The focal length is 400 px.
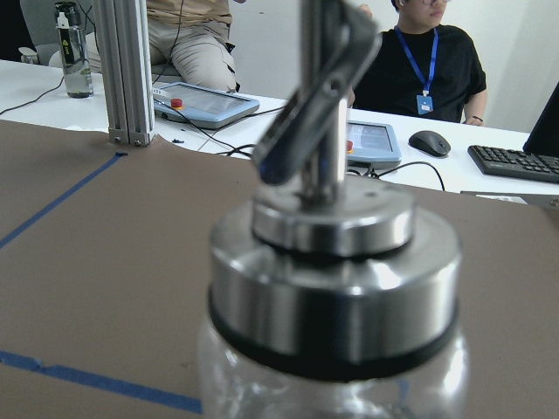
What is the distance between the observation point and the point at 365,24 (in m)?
0.158

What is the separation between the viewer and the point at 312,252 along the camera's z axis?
0.166m

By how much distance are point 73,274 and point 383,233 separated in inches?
12.53

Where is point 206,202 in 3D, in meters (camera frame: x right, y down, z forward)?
(-0.093, -0.008, 0.508)

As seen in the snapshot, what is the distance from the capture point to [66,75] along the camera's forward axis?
1.088 m

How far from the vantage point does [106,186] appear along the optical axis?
51.8 cm

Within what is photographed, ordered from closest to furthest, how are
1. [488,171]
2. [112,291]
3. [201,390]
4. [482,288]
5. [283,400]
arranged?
[283,400], [201,390], [112,291], [482,288], [488,171]

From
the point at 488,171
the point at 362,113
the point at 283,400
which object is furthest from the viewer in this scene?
the point at 362,113

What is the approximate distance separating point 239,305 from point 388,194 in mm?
86

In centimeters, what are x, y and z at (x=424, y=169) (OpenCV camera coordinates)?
(31.9, -8.5, 89.8)

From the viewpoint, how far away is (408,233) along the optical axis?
182 mm

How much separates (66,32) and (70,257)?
2.868 ft

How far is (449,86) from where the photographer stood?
1.489 m

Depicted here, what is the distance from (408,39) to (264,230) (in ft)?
4.971

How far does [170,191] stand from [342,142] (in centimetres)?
38.3

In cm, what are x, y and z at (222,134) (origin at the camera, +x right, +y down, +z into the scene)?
(-14.0, -17.6, 97.1)

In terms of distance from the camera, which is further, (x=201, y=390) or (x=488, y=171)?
(x=488, y=171)

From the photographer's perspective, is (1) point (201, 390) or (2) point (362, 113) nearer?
(1) point (201, 390)

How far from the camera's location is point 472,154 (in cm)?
97.7

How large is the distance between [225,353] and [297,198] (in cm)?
8.1

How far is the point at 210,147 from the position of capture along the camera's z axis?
90.5 centimetres

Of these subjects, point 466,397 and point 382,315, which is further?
point 466,397

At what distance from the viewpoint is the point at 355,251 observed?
0.166 meters
